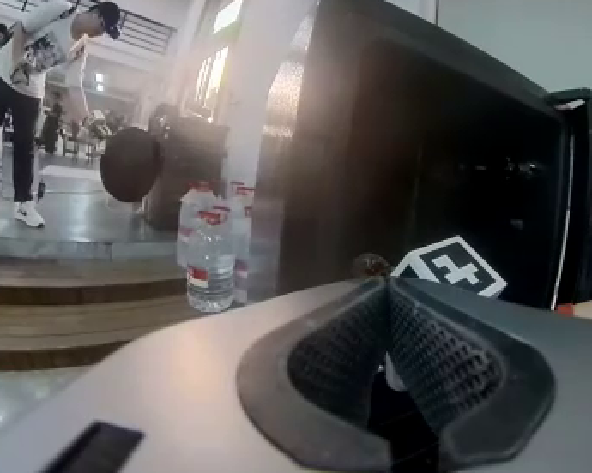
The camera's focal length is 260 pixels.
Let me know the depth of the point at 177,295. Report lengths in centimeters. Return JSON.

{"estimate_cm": 164.6}

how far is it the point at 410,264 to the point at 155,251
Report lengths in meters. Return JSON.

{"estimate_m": 1.998}

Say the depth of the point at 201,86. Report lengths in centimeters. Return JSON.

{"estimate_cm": 459.6}

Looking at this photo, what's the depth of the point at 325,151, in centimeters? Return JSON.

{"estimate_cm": 15.5}

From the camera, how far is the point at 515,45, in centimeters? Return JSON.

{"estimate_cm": 81.0}

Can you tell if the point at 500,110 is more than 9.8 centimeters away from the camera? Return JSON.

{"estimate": true}

